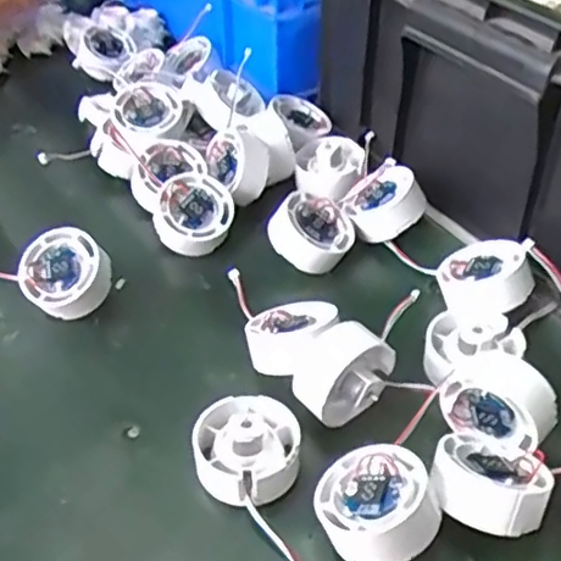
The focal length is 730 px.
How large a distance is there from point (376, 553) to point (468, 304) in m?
0.18

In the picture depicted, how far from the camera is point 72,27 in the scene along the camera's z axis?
762 millimetres

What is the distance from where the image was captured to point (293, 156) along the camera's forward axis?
1.859 feet

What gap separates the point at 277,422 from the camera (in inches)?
15.23

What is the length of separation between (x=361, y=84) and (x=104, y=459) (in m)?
0.34

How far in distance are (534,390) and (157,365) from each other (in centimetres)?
21.4

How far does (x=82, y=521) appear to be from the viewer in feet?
1.20

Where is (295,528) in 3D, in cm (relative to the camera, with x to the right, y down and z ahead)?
(0.8, 12.4, 36.3)

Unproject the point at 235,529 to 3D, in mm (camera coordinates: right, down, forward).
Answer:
(-22, 125, 363)

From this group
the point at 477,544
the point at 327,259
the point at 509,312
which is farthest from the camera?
the point at 327,259

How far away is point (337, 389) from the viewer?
0.39m

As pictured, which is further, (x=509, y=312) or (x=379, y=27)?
(x=379, y=27)

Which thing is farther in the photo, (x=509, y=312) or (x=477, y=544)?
(x=509, y=312)

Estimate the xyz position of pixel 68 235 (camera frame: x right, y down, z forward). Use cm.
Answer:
(-13.7, -2.9, 46.8)

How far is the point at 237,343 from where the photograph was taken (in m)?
0.44

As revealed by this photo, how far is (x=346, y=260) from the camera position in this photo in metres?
0.52

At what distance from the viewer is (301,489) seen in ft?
1.24

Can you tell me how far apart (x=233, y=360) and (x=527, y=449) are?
0.557 ft

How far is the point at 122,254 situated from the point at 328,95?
0.23 m

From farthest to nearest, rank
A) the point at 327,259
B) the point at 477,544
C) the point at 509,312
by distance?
the point at 327,259 → the point at 509,312 → the point at 477,544

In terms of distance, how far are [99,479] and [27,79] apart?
51.5 cm

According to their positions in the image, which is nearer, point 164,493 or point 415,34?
point 164,493

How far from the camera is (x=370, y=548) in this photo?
330 millimetres
